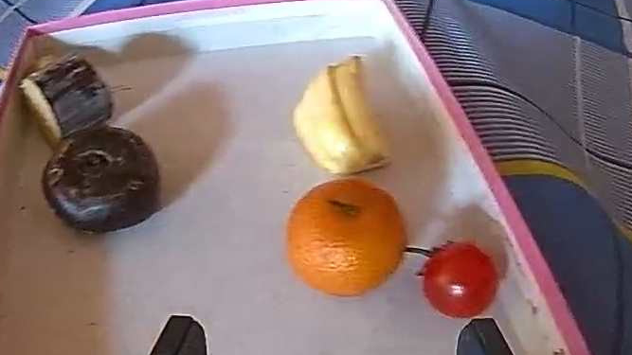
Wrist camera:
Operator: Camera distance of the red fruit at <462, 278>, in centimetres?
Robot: 18.4 centimetres
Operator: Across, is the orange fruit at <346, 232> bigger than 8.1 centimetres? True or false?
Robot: False
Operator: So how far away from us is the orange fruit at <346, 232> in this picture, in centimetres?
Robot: 17.8 centimetres
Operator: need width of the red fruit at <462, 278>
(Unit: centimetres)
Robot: 2.6 centimetres
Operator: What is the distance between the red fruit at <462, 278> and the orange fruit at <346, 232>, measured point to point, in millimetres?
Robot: 42 millimetres
